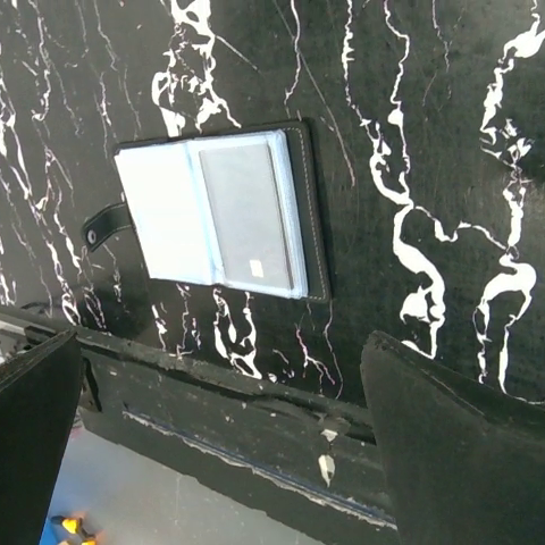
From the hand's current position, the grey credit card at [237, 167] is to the right.
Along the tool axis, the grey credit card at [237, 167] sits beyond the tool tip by 0.14 metres.
